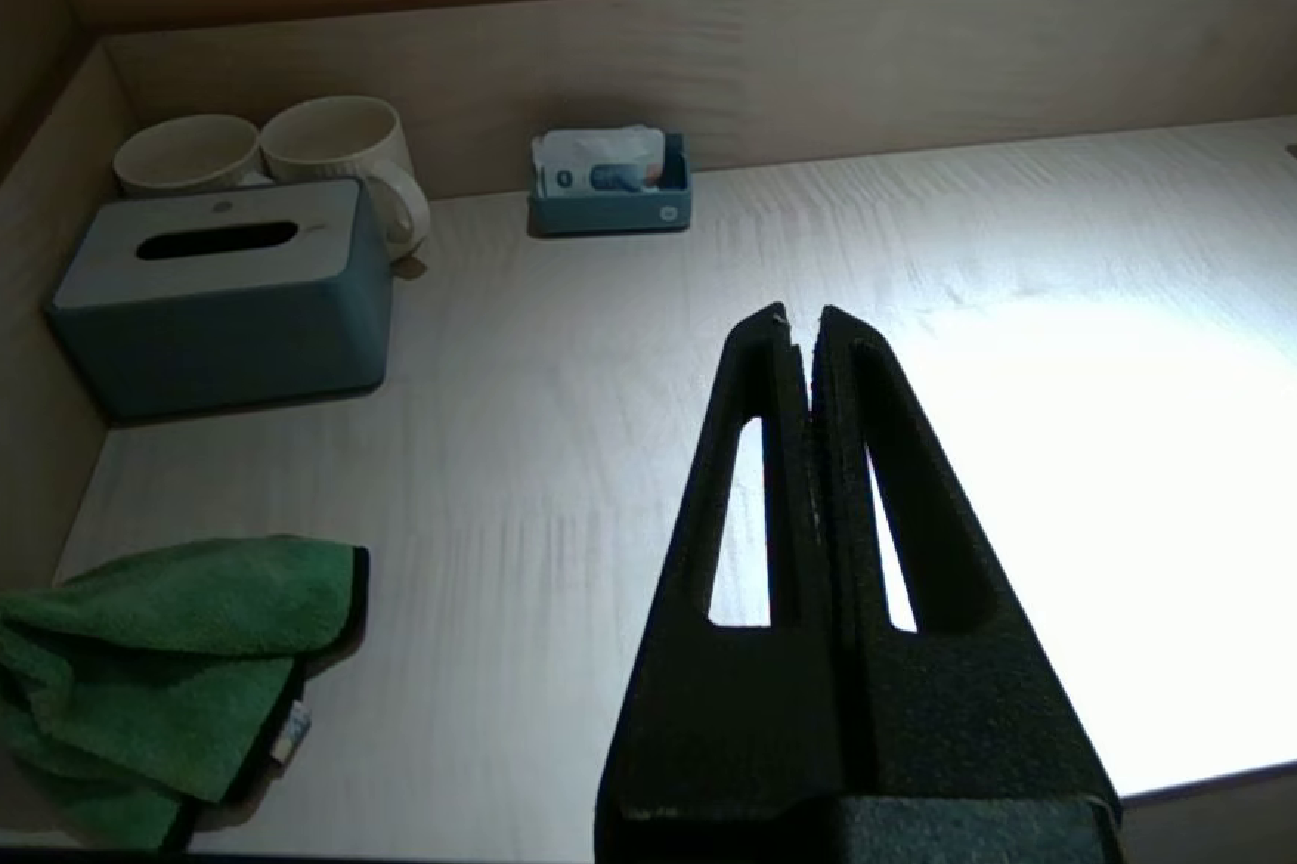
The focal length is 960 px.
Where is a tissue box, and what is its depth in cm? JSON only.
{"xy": [219, 288], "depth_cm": 51.3}
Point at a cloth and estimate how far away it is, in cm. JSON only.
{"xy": [161, 665], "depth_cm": 39.8}
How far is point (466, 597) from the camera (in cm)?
48.1
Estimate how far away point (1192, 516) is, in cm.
51.7
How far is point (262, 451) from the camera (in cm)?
55.1
